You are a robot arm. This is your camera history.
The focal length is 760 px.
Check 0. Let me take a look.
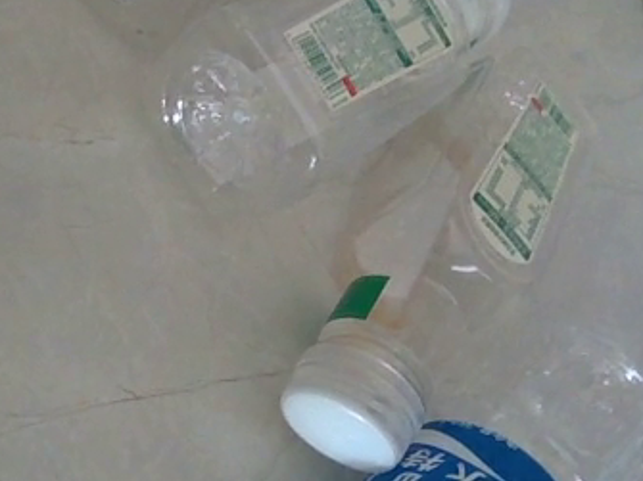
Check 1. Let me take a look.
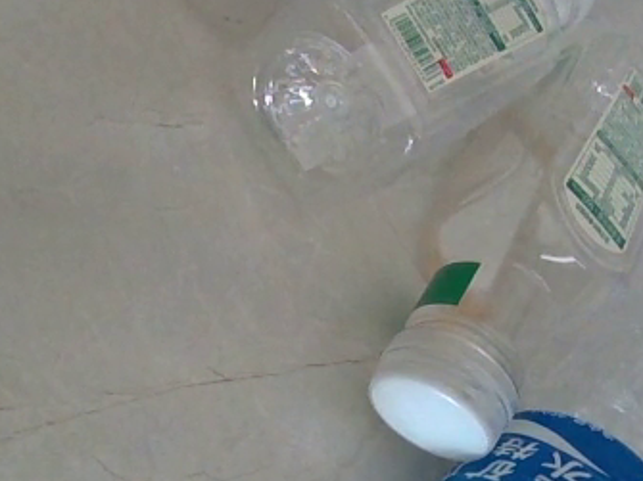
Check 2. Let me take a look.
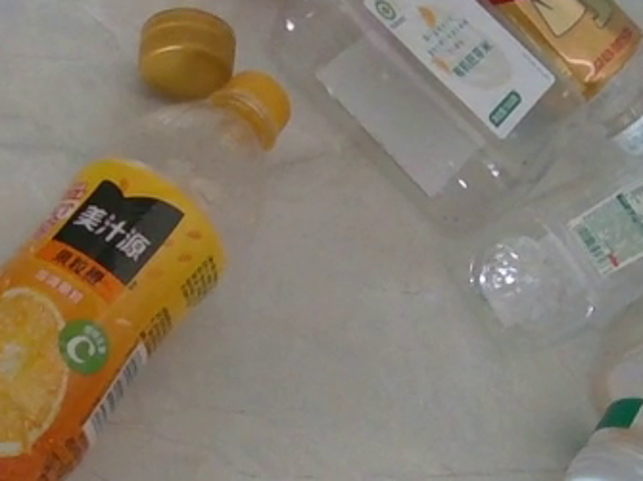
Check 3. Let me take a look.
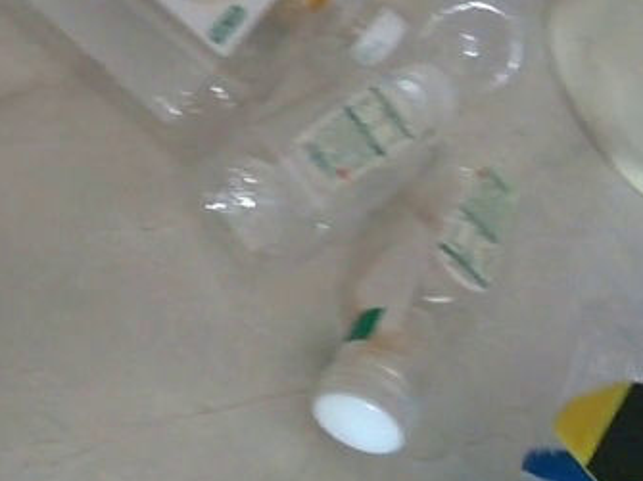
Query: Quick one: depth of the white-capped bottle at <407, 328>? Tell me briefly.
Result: Roughly 31.7 cm from the viewpoint.
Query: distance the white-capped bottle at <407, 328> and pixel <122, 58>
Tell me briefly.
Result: Straight line: 16.7 cm.
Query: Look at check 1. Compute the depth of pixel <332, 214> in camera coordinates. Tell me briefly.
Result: Depth: 26.1 cm.
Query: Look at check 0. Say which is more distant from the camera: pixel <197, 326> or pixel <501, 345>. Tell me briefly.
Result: Pixel <501, 345> is further.
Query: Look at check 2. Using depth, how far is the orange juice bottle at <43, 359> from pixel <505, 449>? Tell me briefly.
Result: I get 21.4 cm.
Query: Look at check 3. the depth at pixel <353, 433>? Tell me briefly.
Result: It's 30.4 cm away.
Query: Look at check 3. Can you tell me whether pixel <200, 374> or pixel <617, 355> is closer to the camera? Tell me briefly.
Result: Pretty sure it's pixel <200, 374>.
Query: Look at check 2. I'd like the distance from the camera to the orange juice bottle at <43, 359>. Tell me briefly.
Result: About 20.1 cm from the camera.
